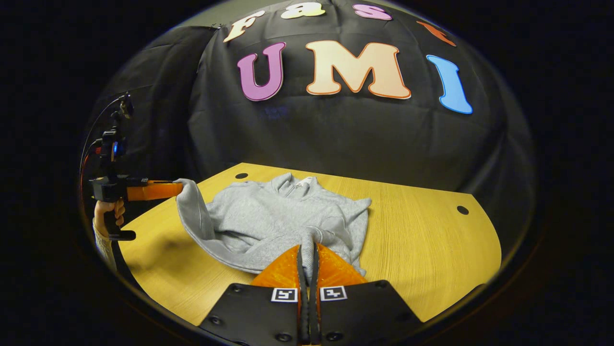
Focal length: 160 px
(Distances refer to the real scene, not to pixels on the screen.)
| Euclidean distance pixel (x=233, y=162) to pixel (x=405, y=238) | 897 millimeters. |
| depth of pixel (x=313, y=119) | 542 millimeters. |
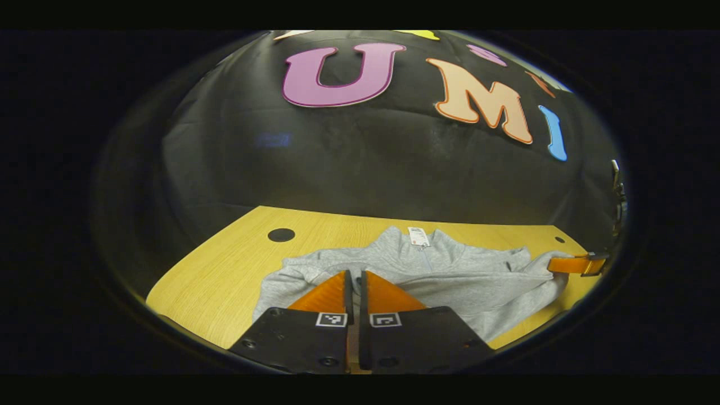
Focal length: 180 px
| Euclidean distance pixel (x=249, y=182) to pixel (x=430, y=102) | 577 millimeters. |
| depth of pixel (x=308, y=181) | 496 millimeters. |
